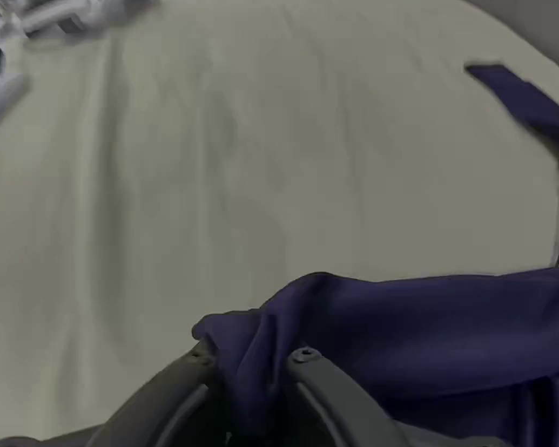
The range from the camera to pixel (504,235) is 7.5 inches.
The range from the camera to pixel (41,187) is 6.8 inches.
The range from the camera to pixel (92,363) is 4.8 inches.
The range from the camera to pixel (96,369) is 4.7 inches.
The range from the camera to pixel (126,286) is 5.7 inches.
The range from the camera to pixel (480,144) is 9.7 inches.
